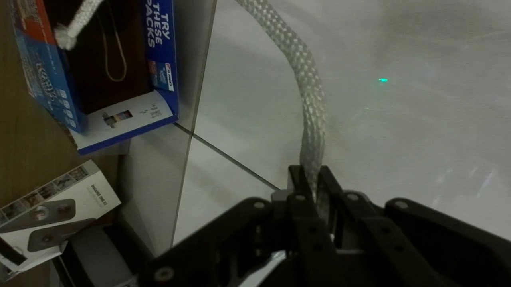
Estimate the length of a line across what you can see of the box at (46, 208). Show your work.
Actual span ~ 13.6 cm
Edge pixels: (36, 189), (66, 243)
Span in pixels = sqrt((66 - 36)**2 + (243 - 189)**2) = 62 px
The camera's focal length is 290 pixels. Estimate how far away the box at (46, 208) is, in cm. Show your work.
Depth = focal length * actual span / span in pixels = 290 * 13.6 / 62 = 63.6 cm
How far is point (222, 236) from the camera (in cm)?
10.0
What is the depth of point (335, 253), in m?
0.086
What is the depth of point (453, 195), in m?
0.270
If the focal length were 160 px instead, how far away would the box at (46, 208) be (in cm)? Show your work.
Depth = focal length * actual span / span in pixels = 160 * 13.6 / 62 = 35.1 cm
